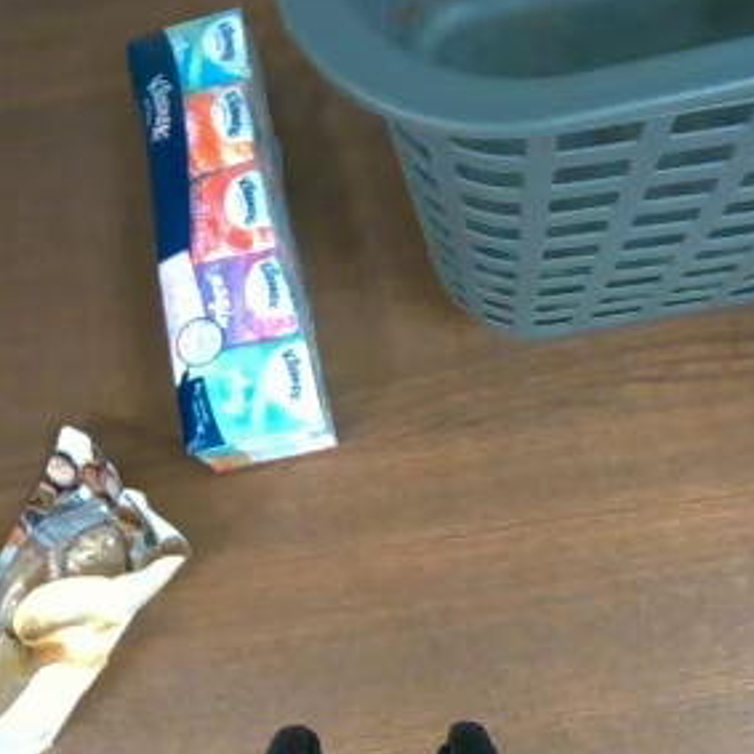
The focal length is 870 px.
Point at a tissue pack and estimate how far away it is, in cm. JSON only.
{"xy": [233, 241], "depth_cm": 47.6}
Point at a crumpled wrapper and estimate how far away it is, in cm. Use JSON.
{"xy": [11, 627], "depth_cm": 44.8}
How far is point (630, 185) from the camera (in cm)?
30.7
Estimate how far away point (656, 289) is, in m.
0.434
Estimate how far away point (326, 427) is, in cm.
46.1
